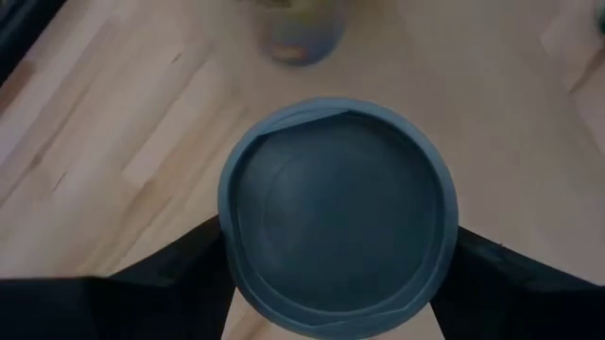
Comparing how far point (263, 283) and point (482, 150) are from the camera, the nearer is point (263, 283).
The camera depth at point (528, 230) is 21.8 centimetres.
Seen from the camera, point (329, 194) lies at a depth of 8.8 centimetres.
The camera's distance to point (388, 154) comes out to 8.3 centimetres.
Going straight from point (528, 230) to point (482, 150) covers 6.7 centimetres.
The z-distance from the camera to point (203, 213) is 25.8 centimetres.
